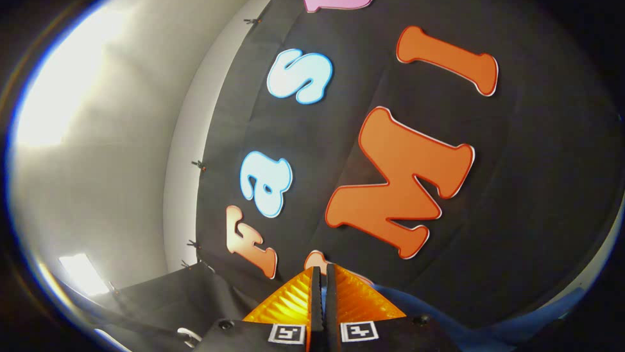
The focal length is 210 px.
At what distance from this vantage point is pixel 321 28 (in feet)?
1.674

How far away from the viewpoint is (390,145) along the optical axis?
19.14 inches

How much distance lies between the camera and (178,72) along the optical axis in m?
0.883

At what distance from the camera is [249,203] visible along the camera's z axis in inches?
30.54

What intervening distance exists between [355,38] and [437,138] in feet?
1.332

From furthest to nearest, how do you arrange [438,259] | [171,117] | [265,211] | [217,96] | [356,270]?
[171,117]
[217,96]
[265,211]
[356,270]
[438,259]

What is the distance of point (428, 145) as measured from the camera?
44.1cm

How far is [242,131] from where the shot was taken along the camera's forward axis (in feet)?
2.443

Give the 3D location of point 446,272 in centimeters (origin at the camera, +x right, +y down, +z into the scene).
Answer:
(39.6, 32.5, 45.0)

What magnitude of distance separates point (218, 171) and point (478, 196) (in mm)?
972

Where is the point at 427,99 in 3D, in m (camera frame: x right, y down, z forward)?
(0.285, -0.220, 0.422)

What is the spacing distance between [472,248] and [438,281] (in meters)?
0.159

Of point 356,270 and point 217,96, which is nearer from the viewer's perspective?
point 356,270

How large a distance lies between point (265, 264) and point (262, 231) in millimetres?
187

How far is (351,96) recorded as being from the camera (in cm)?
51.1

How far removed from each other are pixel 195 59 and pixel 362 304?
1.462m

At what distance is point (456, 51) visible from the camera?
0.346m

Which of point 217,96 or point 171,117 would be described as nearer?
point 217,96

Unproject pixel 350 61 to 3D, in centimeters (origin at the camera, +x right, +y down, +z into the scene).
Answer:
(10.6, -37.2, 49.3)

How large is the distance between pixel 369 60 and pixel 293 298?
601 millimetres

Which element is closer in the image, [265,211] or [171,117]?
[265,211]

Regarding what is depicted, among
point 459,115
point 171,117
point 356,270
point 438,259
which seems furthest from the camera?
point 171,117

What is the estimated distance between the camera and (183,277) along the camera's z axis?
85.7cm
